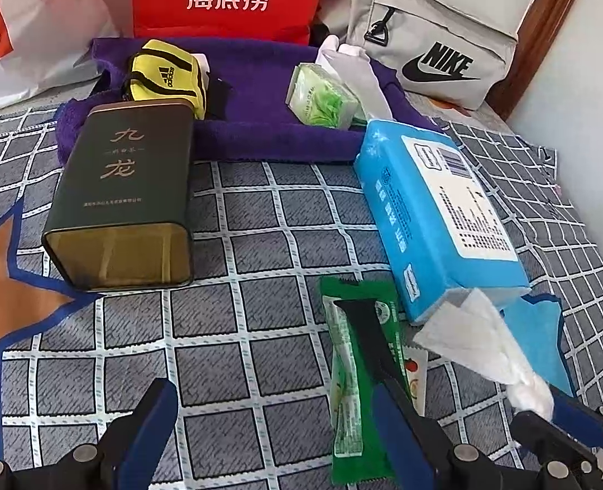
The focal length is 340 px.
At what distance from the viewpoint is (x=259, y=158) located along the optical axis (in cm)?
27.9

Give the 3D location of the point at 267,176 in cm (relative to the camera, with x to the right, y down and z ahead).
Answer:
(-2.7, -5.6, 27.4)

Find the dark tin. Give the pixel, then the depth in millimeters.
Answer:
[125, 197], 154 millimeters

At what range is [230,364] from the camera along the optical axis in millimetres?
180

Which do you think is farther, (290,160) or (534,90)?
(534,90)

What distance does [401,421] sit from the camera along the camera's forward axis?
8.9 cm

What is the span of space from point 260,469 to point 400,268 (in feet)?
0.520

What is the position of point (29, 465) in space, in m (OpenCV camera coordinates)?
(-0.144, 0.111, 0.110)

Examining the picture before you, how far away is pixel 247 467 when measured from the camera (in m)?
0.146

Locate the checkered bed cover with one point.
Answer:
(259, 332)

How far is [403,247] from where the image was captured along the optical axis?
0.227m

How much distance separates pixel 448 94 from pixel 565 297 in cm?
35.1

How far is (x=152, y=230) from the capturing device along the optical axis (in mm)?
154

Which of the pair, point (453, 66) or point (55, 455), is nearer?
point (55, 455)

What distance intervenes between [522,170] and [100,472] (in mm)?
568

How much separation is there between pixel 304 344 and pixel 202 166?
163 mm

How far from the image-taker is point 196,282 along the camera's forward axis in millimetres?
206

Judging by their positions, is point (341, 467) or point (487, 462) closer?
point (487, 462)

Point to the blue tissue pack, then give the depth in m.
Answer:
(438, 209), 0.214 m

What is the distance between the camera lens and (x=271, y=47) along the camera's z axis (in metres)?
0.386
